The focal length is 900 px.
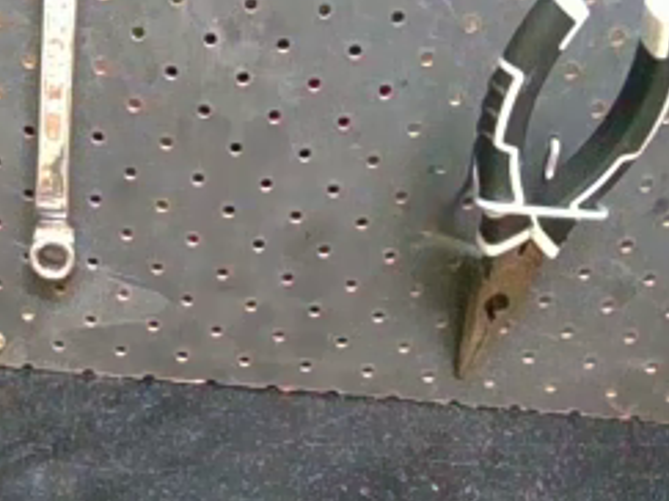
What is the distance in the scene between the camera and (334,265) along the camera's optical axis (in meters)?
0.364

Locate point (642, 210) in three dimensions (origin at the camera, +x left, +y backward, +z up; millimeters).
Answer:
(-115, -368, 15)

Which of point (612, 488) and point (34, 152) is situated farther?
point (612, 488)

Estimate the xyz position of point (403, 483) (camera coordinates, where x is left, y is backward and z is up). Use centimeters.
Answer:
(-2.5, -34.6, -8.9)

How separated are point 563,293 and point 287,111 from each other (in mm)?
135

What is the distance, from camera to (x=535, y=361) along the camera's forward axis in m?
0.391

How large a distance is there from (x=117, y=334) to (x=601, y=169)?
0.637 feet

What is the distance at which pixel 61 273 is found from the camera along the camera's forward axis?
1.132 feet

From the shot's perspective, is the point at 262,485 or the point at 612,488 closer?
the point at 262,485

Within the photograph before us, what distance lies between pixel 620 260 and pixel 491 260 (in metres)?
0.059

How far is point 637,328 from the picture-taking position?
15.34 inches

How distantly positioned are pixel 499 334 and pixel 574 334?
0.030m

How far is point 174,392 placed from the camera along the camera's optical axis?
0.372 metres

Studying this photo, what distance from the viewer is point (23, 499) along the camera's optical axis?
300 millimetres

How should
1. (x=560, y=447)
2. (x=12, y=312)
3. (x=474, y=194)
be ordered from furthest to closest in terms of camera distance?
(x=560, y=447) > (x=12, y=312) > (x=474, y=194)

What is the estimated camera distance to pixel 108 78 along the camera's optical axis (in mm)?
322

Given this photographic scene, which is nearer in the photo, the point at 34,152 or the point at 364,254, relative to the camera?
the point at 34,152

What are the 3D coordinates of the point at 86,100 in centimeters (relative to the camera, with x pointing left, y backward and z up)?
(9.2, -32.4, 5.6)

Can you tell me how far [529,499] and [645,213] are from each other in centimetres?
11.8

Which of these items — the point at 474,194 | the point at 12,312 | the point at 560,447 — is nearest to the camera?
the point at 474,194

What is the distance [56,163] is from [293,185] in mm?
91

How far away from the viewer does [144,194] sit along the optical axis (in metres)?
0.342

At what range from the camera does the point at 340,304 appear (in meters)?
0.371
